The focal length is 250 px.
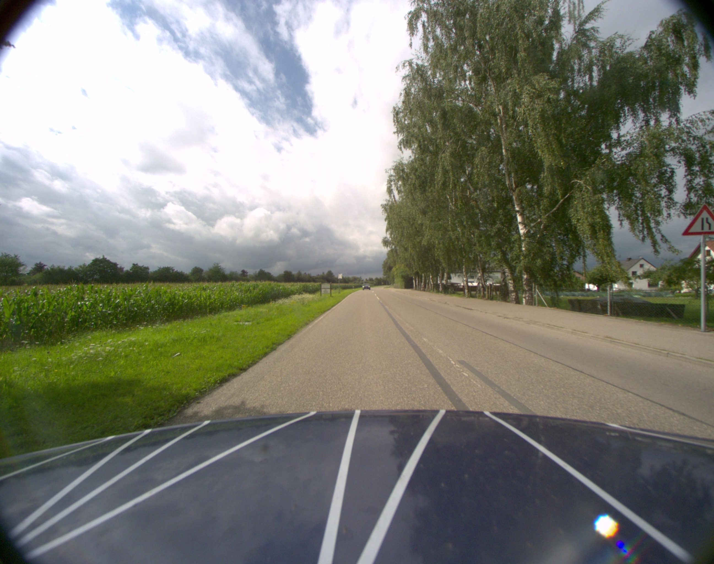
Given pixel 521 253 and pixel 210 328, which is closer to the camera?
pixel 210 328

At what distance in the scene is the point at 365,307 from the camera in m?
16.3

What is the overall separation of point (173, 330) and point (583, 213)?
14.8 metres

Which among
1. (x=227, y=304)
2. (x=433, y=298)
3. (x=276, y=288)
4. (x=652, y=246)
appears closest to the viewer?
(x=652, y=246)

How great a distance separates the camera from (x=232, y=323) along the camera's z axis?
10.1 meters

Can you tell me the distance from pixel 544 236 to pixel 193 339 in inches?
557

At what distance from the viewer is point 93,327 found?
867cm

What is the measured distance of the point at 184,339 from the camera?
21.9 feet

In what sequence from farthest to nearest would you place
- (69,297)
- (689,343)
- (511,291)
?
(511,291) > (69,297) > (689,343)

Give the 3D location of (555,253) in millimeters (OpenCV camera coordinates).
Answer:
(9971, -1586, 12663)

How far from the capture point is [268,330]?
855cm

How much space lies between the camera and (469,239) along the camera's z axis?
15329 millimetres

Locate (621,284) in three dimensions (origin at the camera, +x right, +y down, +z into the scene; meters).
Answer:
(9.14, 0.00, 8.70)

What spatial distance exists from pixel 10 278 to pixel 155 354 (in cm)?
11919

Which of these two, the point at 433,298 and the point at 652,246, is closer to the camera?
the point at 652,246

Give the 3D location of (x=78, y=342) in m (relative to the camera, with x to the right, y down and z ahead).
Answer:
(-8.14, 1.69, 7.29)

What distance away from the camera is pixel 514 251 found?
40.6 ft

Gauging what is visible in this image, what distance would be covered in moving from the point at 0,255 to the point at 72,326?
11439 cm

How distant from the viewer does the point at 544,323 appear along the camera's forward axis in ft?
27.8

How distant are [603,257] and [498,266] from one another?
493cm

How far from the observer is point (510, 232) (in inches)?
545

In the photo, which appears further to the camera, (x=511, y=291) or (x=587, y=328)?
(x=511, y=291)

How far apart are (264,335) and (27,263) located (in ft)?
385
